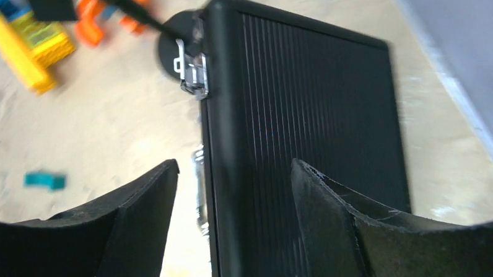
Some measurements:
1. Does the end effector have to travel left to line up with the lid at (302, 92)? (Y/N)
N
2. What forward distance along the tool axis separates the fingertips from the lid at (302, 92)?
2.9in
